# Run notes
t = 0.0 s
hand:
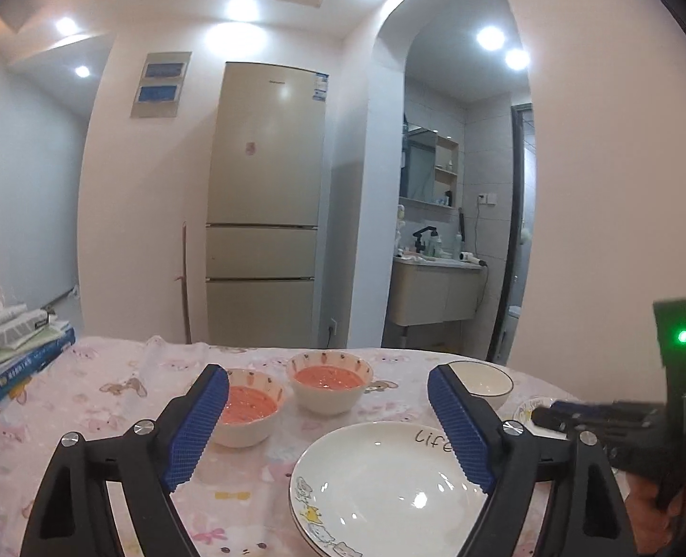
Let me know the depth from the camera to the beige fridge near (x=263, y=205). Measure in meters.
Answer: roughly 1.26 m
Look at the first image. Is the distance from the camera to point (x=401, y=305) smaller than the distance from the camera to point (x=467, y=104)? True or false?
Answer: true
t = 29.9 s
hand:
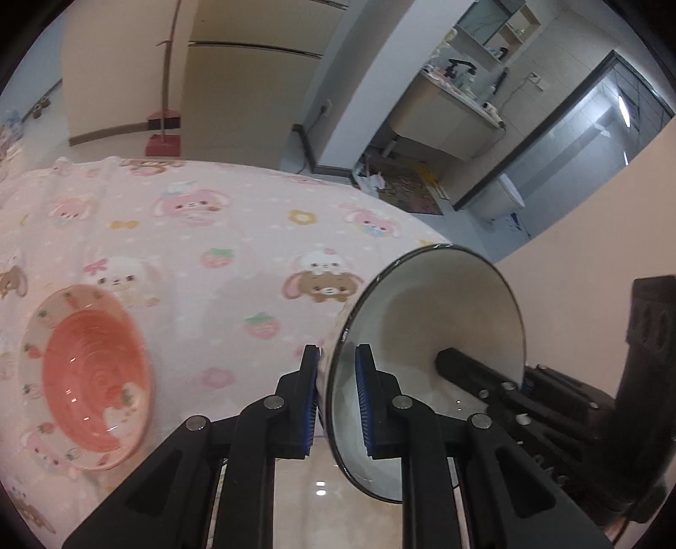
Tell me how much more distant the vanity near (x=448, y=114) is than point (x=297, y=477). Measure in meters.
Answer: roughly 0.99 m
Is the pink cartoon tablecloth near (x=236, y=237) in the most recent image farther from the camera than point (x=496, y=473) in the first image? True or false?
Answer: true
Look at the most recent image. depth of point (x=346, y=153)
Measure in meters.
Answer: roughly 1.37 m
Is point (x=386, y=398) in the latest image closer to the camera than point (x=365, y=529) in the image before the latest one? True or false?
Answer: true
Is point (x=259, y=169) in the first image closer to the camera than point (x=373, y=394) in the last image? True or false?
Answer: false
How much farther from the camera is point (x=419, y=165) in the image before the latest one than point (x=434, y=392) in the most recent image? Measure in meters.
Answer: 1.98 m
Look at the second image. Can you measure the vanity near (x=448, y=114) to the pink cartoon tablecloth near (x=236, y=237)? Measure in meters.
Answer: roughly 1.49 m
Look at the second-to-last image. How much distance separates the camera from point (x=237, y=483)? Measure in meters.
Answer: roughly 0.23 m
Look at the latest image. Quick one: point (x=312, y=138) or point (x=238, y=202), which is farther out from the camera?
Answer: point (x=312, y=138)
